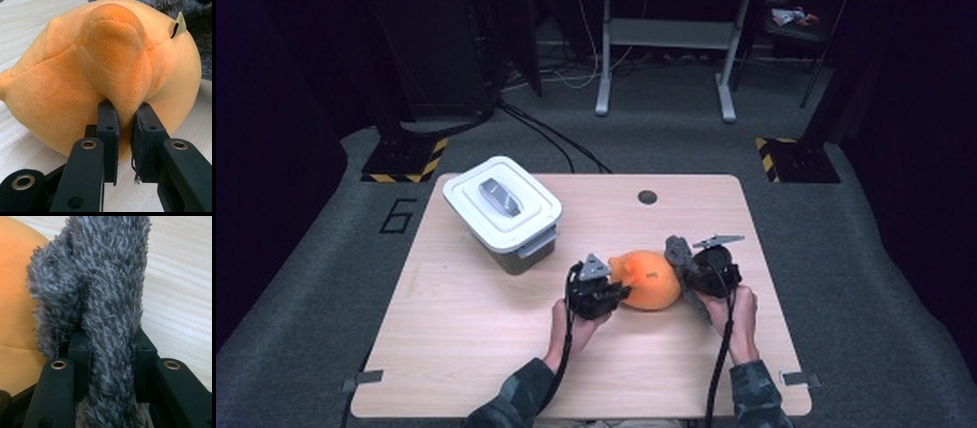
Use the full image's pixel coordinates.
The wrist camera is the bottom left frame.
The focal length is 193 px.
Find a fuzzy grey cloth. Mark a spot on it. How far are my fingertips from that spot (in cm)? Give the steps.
Where the fingertips would meet: pixel (102, 333), depth ≈ 11.2 cm
Fuzzy grey cloth: pixel (101, 282), depth ≈ 8.0 cm
Ahead = object depth - fingertip depth = 8.0 - 11.2 = -3.2 cm
Right of the fingertips ≈ -0.3 cm
Down from the fingertips ≈ -2.3 cm
Total distance = sqrt(ahead^2 + right^2 + down^2) = sqrt((-3.2)^2 + (-0.3)^2 + (-2.3)^2) = 4.0 cm
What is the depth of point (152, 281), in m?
0.195
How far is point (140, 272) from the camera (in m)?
0.085
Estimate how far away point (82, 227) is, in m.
0.081
